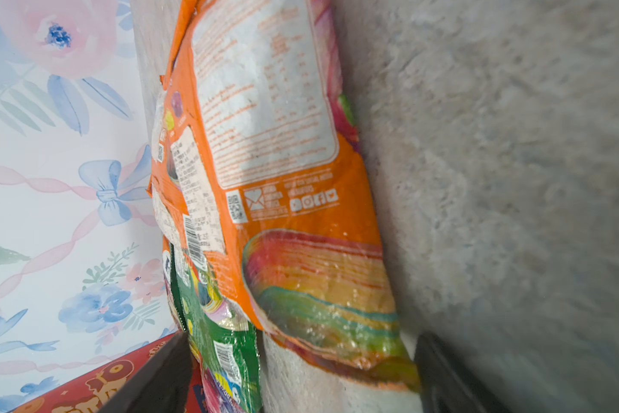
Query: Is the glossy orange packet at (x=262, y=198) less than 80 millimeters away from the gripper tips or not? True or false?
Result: True.
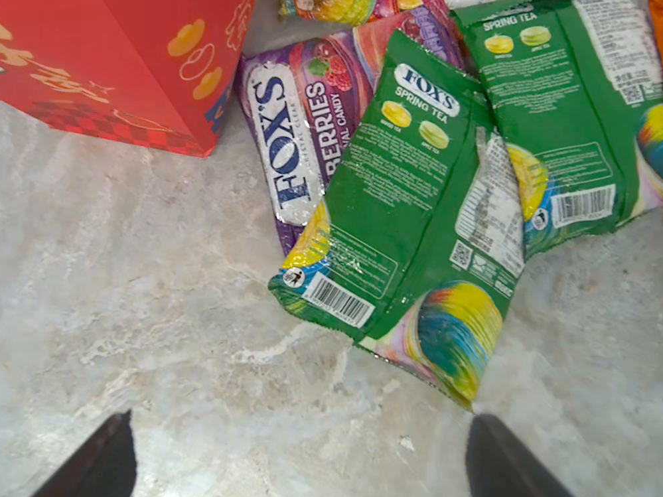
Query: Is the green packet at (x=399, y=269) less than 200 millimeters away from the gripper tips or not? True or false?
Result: True.
